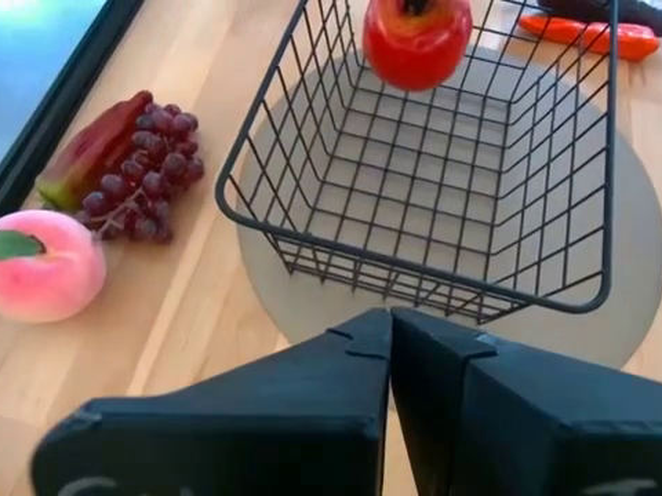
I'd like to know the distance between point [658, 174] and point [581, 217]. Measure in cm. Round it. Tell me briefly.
The actual distance between point [658, 174] and point [581, 217] is close to 10cm.

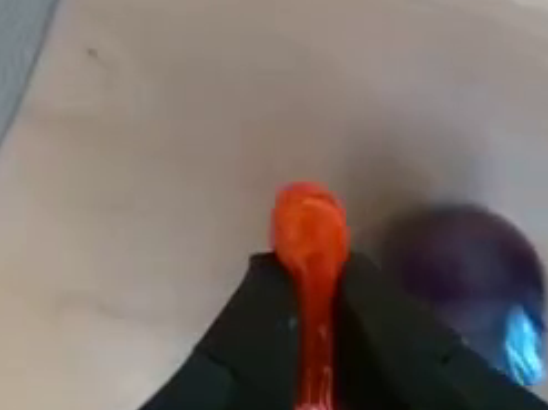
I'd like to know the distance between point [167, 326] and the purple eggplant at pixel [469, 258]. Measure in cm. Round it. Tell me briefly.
The actual distance between point [167, 326] and the purple eggplant at pixel [469, 258] is close to 8cm.

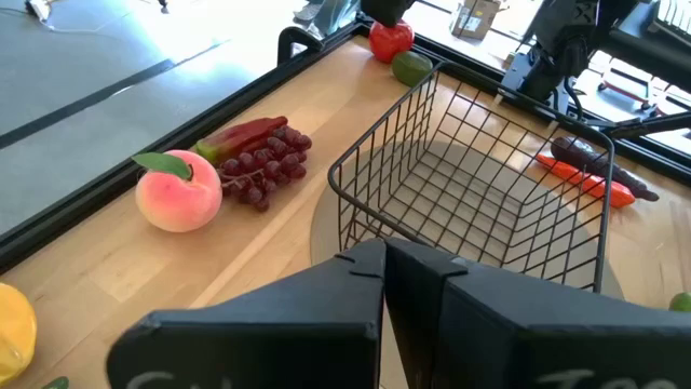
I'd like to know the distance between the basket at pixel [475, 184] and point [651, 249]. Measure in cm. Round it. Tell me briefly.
The actual distance between the basket at pixel [475, 184] and point [651, 249] is close to 26cm.

